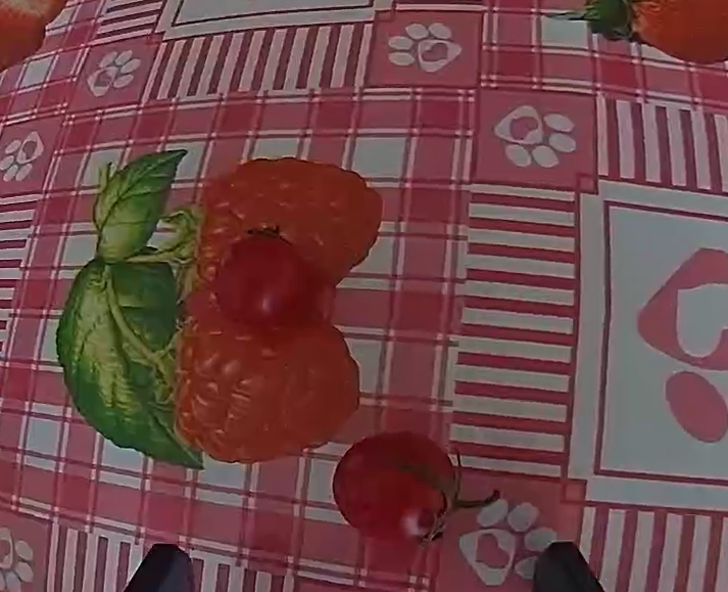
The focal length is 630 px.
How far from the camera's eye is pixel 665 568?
0.367 feet

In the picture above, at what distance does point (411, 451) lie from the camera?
4.60 inches

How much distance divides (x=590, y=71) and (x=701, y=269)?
5.9 cm

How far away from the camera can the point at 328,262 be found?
148 mm

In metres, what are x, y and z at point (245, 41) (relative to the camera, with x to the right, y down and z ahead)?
(-0.035, -0.077, 0.176)

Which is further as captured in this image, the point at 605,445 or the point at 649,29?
the point at 649,29

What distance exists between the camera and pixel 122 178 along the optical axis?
169 millimetres

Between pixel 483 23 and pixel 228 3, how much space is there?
3.16 inches

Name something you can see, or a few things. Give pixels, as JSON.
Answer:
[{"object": "stem", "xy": [453, 500]}]

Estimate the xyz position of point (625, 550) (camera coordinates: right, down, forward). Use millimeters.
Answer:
(55, 51, 115)

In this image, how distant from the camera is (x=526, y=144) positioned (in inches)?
5.79

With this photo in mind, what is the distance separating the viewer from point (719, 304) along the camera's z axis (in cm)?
12.7

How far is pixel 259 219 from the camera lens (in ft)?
0.509

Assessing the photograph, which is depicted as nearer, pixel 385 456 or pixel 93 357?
pixel 385 456

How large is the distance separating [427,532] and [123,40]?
178 mm

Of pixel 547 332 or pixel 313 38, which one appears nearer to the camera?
pixel 547 332

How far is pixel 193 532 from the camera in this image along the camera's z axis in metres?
0.134

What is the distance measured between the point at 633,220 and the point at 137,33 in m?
0.162
